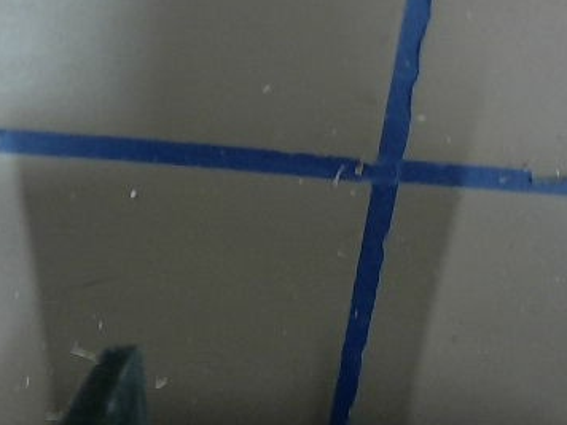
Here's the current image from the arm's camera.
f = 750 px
Operator: Tell me how far into the scene the surface at (548,260) sits, measured from the camera.
A) 11.7 inches
B) 33.7 inches
C) 19.8 inches
D) 57.2 inches
Robot: A) 11.7 inches
Operator: The surface at (531,347) is how far from the camera?
A) 12.7 inches
B) 49.2 inches
C) 97.1 inches
D) 25.0 inches
Robot: A) 12.7 inches
Operator: depth from camera for the surface at (29,58)
A) 15.8 inches
B) 10.0 inches
Robot: B) 10.0 inches
